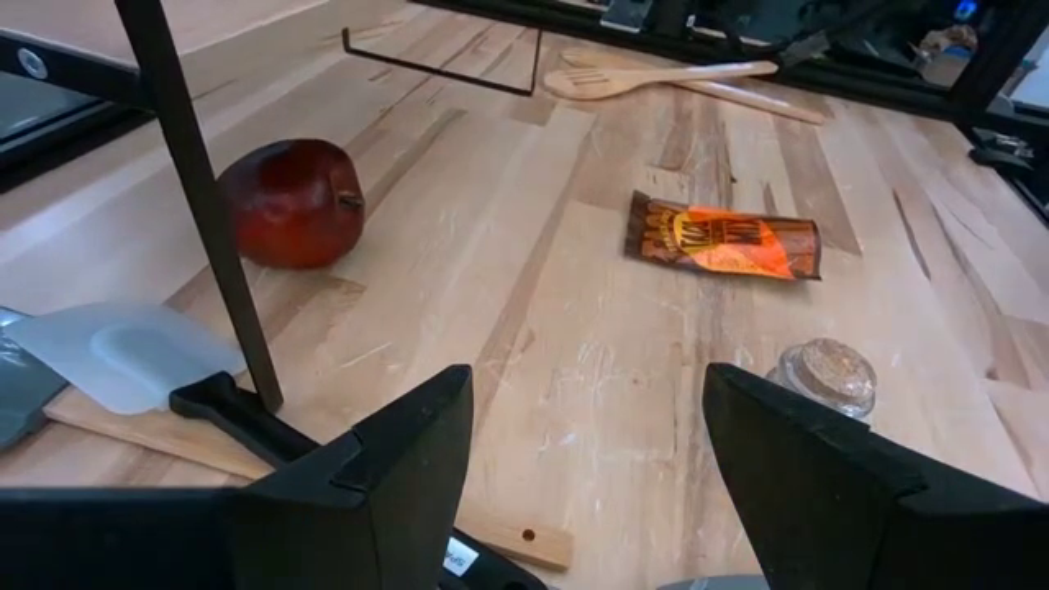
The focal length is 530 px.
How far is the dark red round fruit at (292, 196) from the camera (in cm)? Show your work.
Real size ~ 6.6 cm
Endpoints: (277, 141), (313, 267)
Apparent size = sqrt((313 - 277)**2 + (267 - 141)**2) = 131 px
Depth = focal length * real size / apparent size = 530 * 6.6 / 131 = 26.7 cm
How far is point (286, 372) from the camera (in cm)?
24.5
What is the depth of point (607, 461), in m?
0.23
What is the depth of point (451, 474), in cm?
9.0
